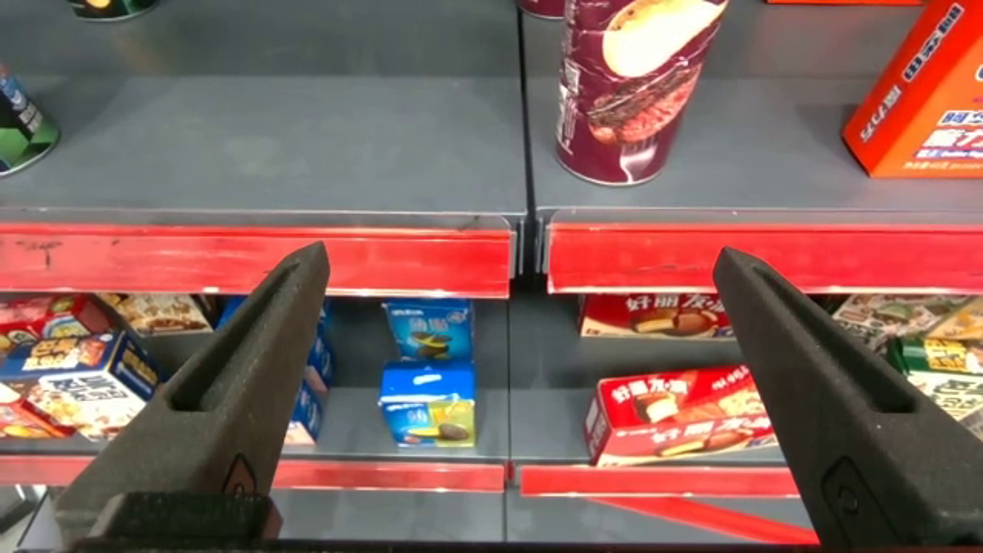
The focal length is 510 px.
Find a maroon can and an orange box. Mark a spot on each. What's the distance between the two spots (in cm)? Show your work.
Maroon can: at (636, 40), depth ~ 23.1 cm
Orange box: at (913, 132), depth ~ 25.0 cm
Gap across the image ~ 14.8 cm
Depth gap = 25.0 - 23.1 = 1.9 cm
Distance = sqrt(gap across the image**2 + depth gap**2) = sqrt(14.8**2 + 1.9**2) = 14.9 cm
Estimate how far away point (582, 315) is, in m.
0.591
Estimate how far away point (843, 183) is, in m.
0.278
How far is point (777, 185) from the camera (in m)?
0.281
